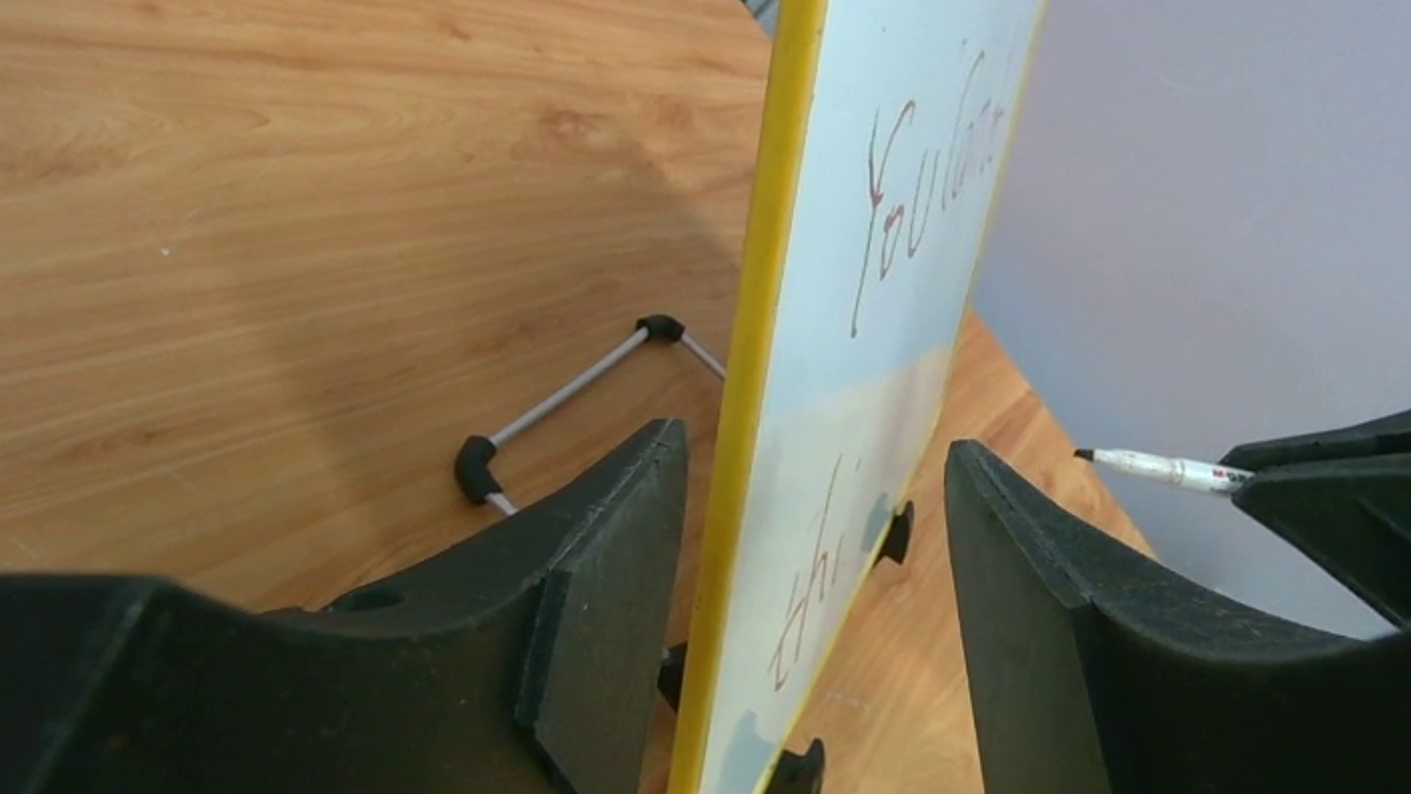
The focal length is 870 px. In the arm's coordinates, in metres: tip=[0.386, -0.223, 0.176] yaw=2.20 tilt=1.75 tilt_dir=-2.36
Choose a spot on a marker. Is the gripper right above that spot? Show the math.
Marker: at (1201, 476)
Where the gripper would land: (754, 495)
Error right in the picture ~ 0.153 m
Error up in the picture ~ 0.088 m
Picture right, in the arm's axes = (cos(yaw), sin(yaw)) = (cos(2.20), sin(2.20)) = (-0.589, 0.808)
Picture up, in the arm's axes = (-sin(yaw), cos(yaw)) = (-0.808, -0.589)
Move = error right * picture right + error up * picture up = 0.153 * (-0.589, 0.808) + 0.088 * (-0.808, -0.589) = (-0.161, 0.072) m
Target = tip + move = (0.386, -0.223) + (-0.161, 0.072) = (0.225, -0.151) m
Length of the move = sqrt((-0.161)**2 + 0.072**2) = 0.176 m
Lined up (within 0.02 m)? 0.176 >= 0.02, so no
